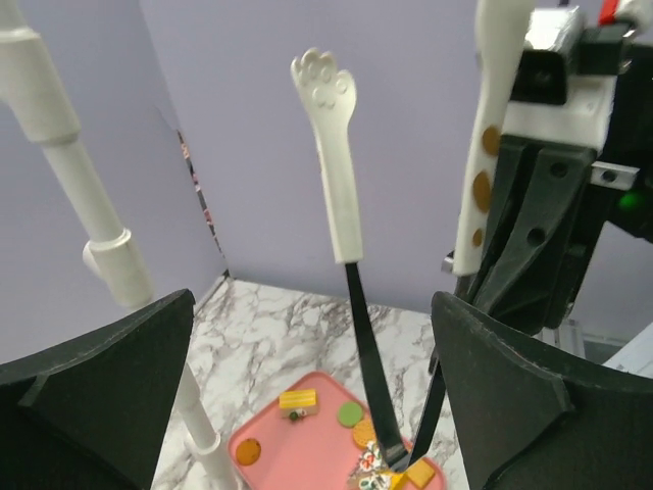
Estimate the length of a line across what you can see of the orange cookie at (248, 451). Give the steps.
Real span ≈ 3.9 cm
Edge pixels: (248, 439), (248, 464)
Span in pixels = 464 − 439 = 25 px
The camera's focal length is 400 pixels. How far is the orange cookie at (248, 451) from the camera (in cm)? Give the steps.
Distance = focal length × real span ÷ span in pixels = 400 × 3.9 ÷ 25 = 62.4 cm
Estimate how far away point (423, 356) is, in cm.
77.8
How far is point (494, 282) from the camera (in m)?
0.19
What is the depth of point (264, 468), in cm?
63.2
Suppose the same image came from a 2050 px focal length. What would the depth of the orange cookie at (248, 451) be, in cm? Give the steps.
Distance = focal length × real span ÷ span in pixels = 2050 × 3.9 ÷ 25 = 319.8 cm
